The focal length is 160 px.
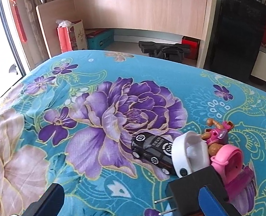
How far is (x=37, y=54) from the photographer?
1248 millimetres

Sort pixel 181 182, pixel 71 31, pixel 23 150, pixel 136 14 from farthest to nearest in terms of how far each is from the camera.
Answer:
1. pixel 136 14
2. pixel 71 31
3. pixel 23 150
4. pixel 181 182

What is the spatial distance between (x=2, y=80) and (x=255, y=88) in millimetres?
2076

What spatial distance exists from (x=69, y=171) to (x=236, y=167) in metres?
0.221

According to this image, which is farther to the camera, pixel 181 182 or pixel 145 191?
pixel 145 191

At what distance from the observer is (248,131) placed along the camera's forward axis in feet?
0.741

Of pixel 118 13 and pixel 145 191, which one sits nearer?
pixel 145 191

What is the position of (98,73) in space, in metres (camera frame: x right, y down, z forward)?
(-0.075, -0.078, 0.351)

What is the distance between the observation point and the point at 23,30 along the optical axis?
3.310 ft

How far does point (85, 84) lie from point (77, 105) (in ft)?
0.229

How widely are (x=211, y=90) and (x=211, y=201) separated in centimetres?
25.9

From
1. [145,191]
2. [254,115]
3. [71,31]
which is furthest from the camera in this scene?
[71,31]

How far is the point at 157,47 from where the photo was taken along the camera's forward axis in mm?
1144

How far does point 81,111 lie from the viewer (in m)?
0.258

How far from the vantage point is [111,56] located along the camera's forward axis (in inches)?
16.09

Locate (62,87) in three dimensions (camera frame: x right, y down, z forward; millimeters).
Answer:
(-147, -48, 318)

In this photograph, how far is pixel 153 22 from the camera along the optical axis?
124.9cm

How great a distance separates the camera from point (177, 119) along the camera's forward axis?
9.73 inches

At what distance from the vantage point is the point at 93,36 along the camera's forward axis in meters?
1.361

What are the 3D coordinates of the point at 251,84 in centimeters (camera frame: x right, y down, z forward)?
(100.5, -25.0, 111.0)

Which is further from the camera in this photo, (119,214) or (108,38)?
(108,38)

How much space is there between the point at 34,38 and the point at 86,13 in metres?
0.541

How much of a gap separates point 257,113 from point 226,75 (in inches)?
40.22
